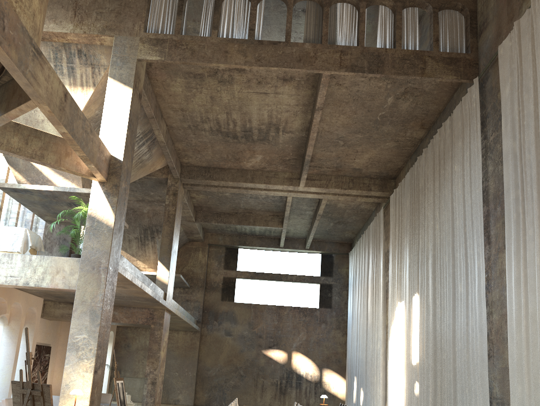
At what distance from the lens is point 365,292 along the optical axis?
71.5 feet

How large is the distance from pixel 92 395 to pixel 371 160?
39.5 feet

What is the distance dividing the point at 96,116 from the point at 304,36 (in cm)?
586

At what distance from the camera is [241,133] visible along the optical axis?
16371 mm

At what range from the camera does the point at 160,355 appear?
16.8 metres

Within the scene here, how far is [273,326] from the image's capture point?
26.3m

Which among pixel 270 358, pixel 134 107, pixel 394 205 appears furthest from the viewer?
pixel 270 358

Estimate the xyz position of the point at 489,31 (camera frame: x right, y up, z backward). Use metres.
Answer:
(4.92, 3.78, -11.73)

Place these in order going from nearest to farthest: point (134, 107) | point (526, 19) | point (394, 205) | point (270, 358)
point (526, 19), point (134, 107), point (394, 205), point (270, 358)

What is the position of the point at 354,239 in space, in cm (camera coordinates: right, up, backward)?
(459, -200, -2693)

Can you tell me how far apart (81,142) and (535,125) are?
8.13 meters

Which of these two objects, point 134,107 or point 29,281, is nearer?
point 29,281

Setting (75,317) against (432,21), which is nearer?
(75,317)

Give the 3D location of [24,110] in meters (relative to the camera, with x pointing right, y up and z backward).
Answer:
(-3.97, 1.48, -8.19)

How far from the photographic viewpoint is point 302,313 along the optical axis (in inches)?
1047

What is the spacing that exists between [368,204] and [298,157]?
17.9 ft

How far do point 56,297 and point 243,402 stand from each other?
1281cm

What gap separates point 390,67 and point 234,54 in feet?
12.0

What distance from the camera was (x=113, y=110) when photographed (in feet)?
38.0

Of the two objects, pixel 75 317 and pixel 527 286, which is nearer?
pixel 527 286

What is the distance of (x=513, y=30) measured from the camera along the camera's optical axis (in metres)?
10.1

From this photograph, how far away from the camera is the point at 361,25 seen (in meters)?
12.4

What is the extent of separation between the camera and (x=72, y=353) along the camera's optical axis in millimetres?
9717
